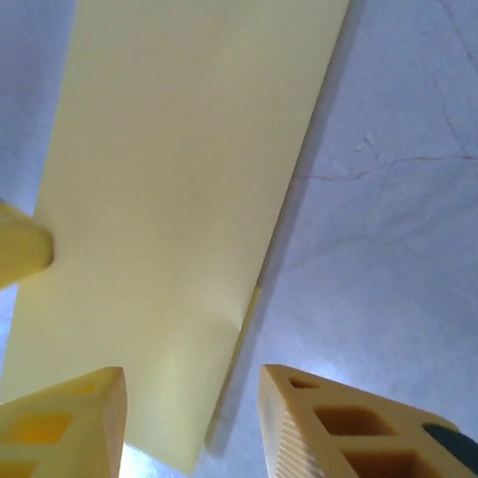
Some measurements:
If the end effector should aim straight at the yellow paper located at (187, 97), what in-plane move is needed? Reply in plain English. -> I'd say 0.1 cm left and 5.5 cm up.
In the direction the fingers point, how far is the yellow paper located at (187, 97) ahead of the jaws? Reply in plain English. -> Estimated 10.0 cm.
